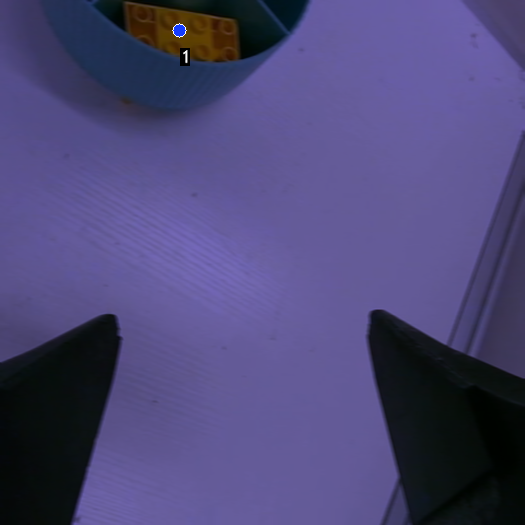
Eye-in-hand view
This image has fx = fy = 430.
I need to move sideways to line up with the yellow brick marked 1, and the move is 3.7 centimetres left.
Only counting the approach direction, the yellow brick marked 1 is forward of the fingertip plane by 16.8 centimetres.
